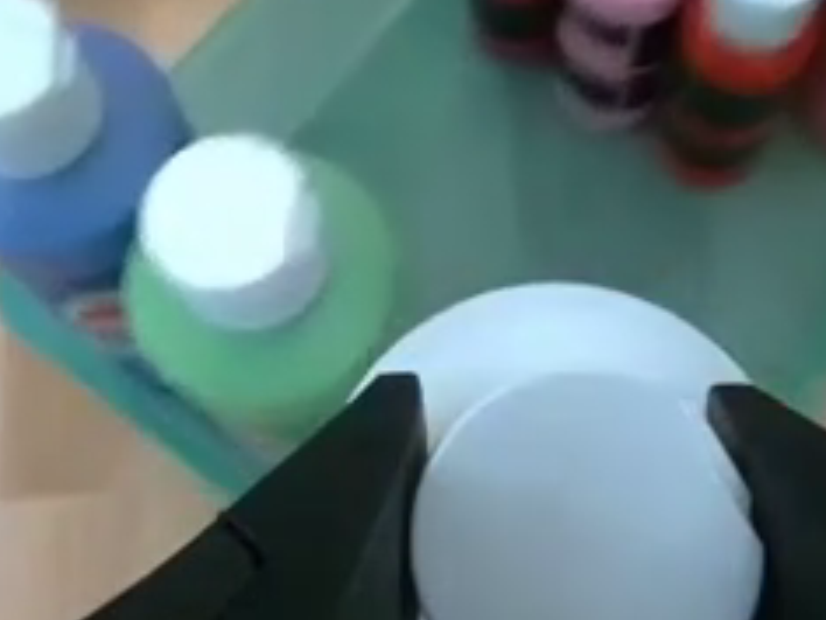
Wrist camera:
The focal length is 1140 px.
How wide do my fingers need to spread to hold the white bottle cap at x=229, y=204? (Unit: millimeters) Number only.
33
